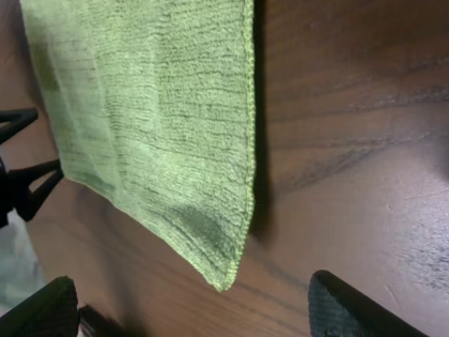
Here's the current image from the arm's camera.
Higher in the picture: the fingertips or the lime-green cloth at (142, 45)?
The lime-green cloth at (142, 45) is higher in the picture.
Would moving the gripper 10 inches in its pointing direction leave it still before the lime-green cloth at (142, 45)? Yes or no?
No.
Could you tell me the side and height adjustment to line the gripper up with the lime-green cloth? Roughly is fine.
Left: 1 inch, up: 2 inches.
